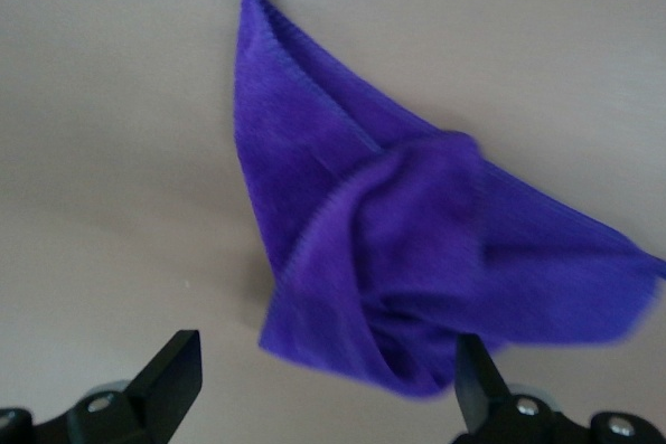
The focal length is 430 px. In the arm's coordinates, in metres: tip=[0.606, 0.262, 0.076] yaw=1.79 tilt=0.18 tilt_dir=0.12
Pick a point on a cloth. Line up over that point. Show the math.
Cloth: pixel (406, 244)
Where the gripper would land: (338, 288)
Error right in the picture ≈ 0.033 m
Error up in the picture ≈ 0.011 m
Picture right, in the arm's axes = (cos(yaw), sin(yaw)) = (cos(1.79), sin(1.79)) = (-0.217, 0.976)
Picture up, in the arm's axes = (-sin(yaw), cos(yaw)) = (-0.976, -0.217)
Move = error right × picture right + error up × picture up = 0.033 × (-0.217, 0.976) + 0.011 × (-0.976, -0.217) = (-0.018, 0.030) m
Goal = tip + move = (0.606, 0.262) + (-0.018, 0.030) = (0.588, 0.292) m
Length of the move = √((-0.018)² + 0.030²) = 0.035 m
Lined up already (within 0.02 m)? 0.035 ≥ 0.02, so no
